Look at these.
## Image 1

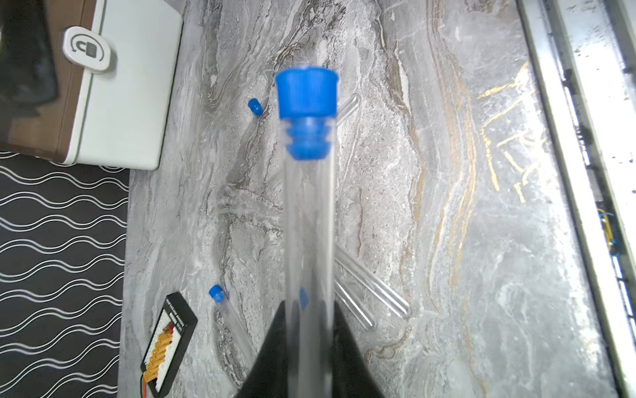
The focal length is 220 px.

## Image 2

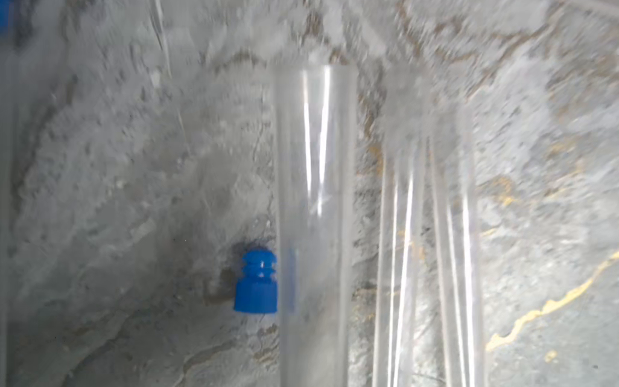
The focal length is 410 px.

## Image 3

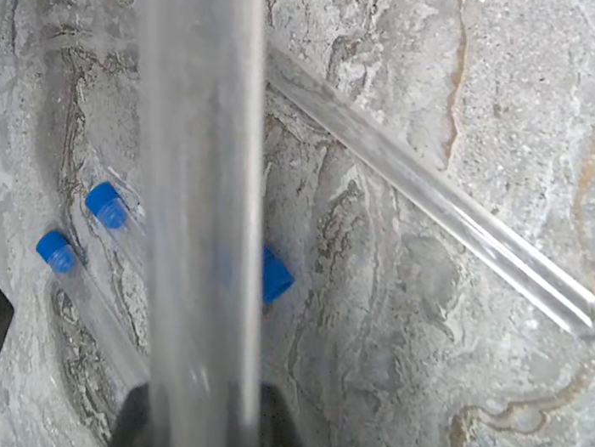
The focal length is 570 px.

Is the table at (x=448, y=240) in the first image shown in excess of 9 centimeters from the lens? Yes
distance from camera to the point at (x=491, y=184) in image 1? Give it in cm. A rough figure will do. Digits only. 18
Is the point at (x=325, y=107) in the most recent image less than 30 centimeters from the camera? Yes
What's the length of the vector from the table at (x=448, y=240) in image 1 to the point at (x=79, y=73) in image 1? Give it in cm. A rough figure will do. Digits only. 53
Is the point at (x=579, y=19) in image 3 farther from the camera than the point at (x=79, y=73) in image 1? No
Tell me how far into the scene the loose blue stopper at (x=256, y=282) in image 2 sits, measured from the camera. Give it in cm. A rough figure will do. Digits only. 15
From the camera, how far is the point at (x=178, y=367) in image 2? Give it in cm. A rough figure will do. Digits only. 16
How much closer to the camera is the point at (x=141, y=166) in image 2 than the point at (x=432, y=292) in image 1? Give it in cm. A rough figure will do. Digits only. 4
